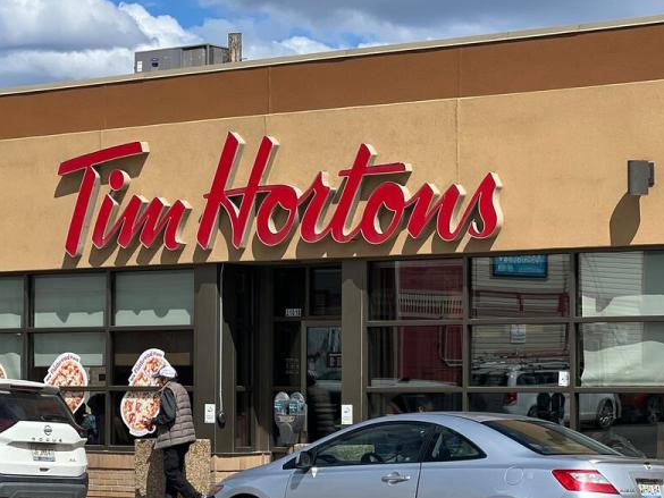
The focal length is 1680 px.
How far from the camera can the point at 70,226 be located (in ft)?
74.5

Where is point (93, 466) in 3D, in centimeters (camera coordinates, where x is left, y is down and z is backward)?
(320, 293, -2253)

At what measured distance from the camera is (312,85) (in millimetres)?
21109

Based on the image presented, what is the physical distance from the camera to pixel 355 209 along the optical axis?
20.7 metres

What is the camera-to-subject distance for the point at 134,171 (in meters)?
22.4

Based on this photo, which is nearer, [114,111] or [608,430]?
[608,430]

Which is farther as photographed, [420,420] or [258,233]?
[258,233]

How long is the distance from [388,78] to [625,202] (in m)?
3.47

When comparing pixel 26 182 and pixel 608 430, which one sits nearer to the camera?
pixel 608 430

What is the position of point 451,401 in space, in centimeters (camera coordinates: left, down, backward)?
(-143, 182, -2019)

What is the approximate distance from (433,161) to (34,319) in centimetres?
655

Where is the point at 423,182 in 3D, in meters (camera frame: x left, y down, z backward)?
(-1.10, -0.80, -20.23)

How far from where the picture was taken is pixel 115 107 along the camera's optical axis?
22.6m

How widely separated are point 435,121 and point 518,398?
3424 millimetres

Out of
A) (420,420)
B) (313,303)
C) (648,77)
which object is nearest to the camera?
(420,420)

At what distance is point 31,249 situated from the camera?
2312cm

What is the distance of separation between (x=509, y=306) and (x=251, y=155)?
3942mm

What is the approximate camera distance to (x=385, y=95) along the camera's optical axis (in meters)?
20.6

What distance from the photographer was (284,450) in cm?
2230

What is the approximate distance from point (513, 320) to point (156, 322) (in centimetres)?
514

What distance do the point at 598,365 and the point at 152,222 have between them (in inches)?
249

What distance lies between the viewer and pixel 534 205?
19.4 m

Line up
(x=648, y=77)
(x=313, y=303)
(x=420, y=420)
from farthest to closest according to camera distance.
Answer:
1. (x=313, y=303)
2. (x=648, y=77)
3. (x=420, y=420)
